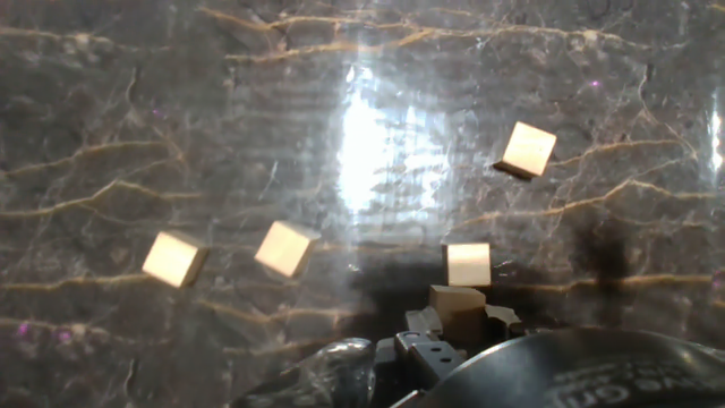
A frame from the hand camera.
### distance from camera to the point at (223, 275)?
260 mm.

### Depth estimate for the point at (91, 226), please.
261 mm.

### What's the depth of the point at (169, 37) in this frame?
261 mm.

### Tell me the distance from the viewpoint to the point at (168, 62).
261 mm.

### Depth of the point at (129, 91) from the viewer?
262 mm.

